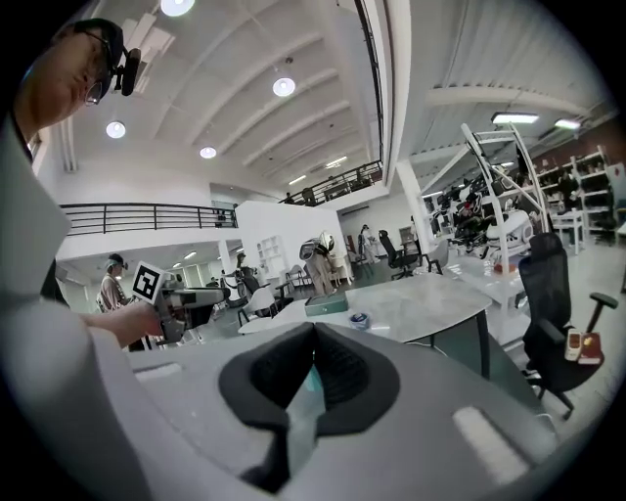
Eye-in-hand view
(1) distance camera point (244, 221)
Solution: 5673 millimeters.
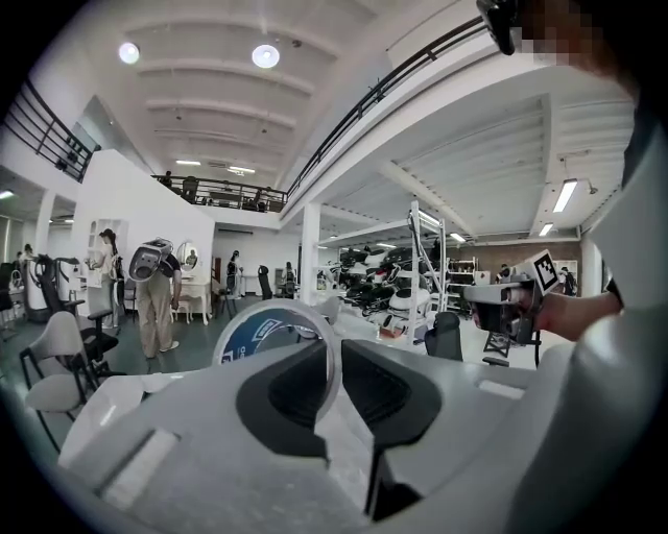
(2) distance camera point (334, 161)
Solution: 2075 millimeters.
